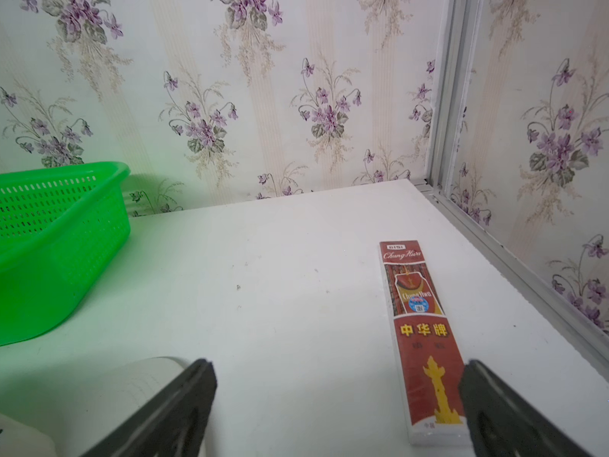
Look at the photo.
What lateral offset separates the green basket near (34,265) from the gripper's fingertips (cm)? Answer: 26.9cm left
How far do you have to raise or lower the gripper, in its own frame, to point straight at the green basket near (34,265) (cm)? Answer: 4.4cm down
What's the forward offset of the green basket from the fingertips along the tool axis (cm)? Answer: 12.6cm
